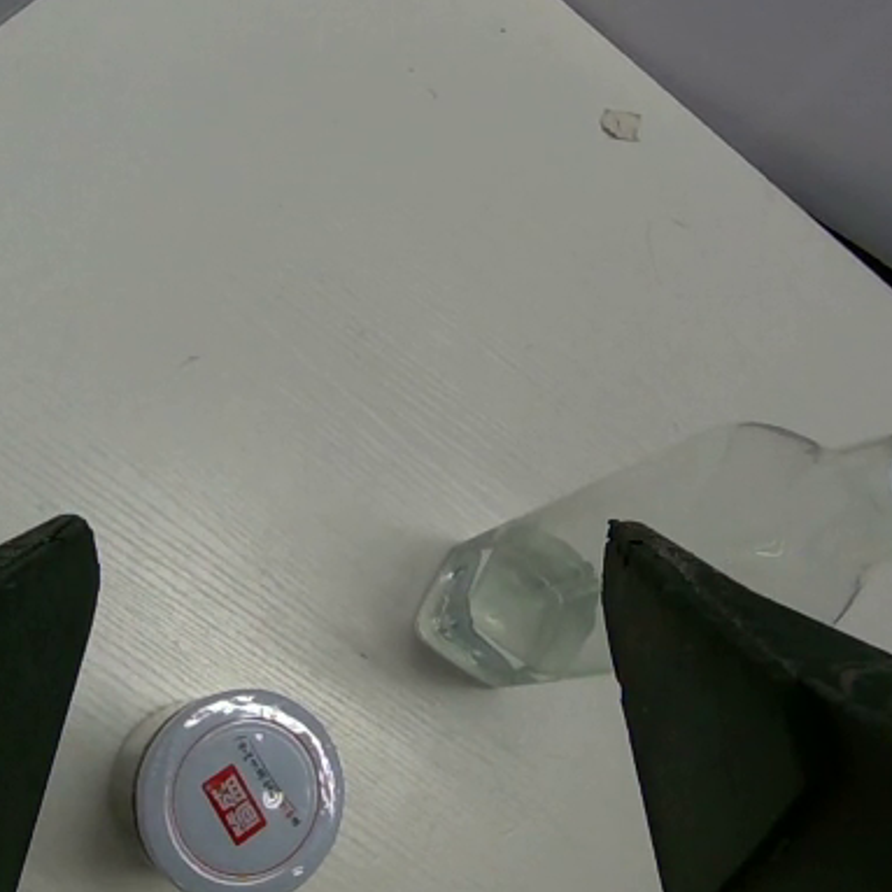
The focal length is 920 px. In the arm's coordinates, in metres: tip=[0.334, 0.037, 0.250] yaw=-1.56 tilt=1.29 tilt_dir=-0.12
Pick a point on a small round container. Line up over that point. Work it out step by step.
Small round container: pixel (227, 776)
Going straight down, the gripper lands at: (129, 686)
Offset right in the image ≈ 0.018 m
Offset up in the image ≈ -0.035 m
Image right, in the arm's axes = (cos(yaw), sin(yaw)) = (cos(-1.56), sin(-1.56)) = (0.011, -1.000)
Image up, in the arm's axes = (-sin(yaw), cos(yaw)) = (1.000, 0.011)
Move = offset right * image right + offset up * image up = 0.018 * (0.011, -1.000) + (-0.035) * (1.000, 0.011) = (-0.035, -0.018) m
Target = tip + move = (0.334, 0.037) + (-0.035, -0.018) = (0.299, 0.019) m
Length of the move = sqrt((-0.035)^2 + (-0.018)^2) = 0.039 m
Already lined up (within 0.02 m)? 0.039 >= 0.02, so no
